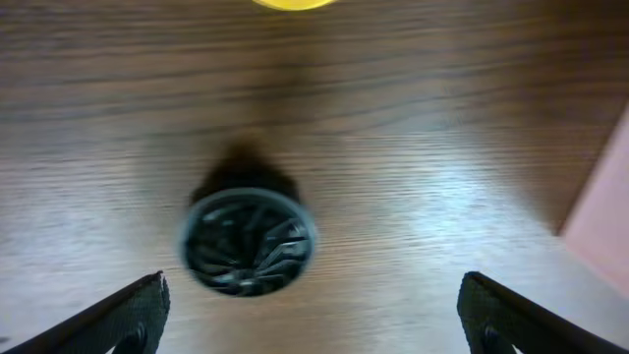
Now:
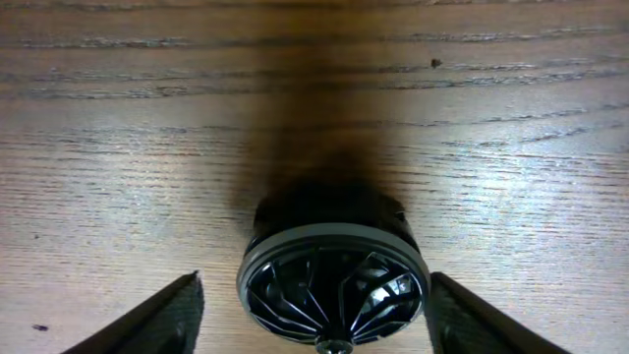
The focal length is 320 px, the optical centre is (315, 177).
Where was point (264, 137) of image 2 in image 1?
[193, 139]
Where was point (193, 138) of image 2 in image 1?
[139, 144]
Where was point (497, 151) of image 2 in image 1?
[358, 139]
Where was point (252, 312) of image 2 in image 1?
[189, 268]
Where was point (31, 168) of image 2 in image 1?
[5, 178]
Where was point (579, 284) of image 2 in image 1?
[446, 238]
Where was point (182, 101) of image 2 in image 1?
[129, 117]
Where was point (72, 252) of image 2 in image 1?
[37, 253]
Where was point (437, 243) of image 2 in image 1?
[335, 213]
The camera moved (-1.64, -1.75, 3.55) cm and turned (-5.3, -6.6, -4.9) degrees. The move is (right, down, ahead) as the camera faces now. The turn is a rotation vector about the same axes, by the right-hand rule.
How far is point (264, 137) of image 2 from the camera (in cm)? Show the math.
Match in image 1: (193, 139)
Lens distortion: small
With the camera's turn undone = (193, 139) rotated by (5.3, 6.6, 4.9) degrees = (237, 102)
Parallax in y = 102 - 137 = -35 px
Pixels from centre = 102 - 177 = -75 px
Depth = (focal length * move down - pixels from centre * move ahead) / parallax = (320 * (-1.75) - (-75) * 3.55) / (-35) = (-560 - (-266.25)) / (-35) = -293.75 / (-35) = 8.4 cm
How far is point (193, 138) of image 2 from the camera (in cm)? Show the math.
Match in image 1: (139, 144)
Lens distortion: small
With the camera's turn undone = (139, 144) rotated by (5.3, 6.6, 4.9) degrees = (187, 103)
Parallax in y = 103 - 138 = -35 px
Pixels from centre = 103 - 177 = -74 px
Depth = (focal length * move down - pixels from centre * move ahead) / parallax = (320 * (-1.75) - (-74) * 3.55) / (-35) = (-560 - (-262.7)) / (-35) = -297.3 / (-35) = 8.5 cm
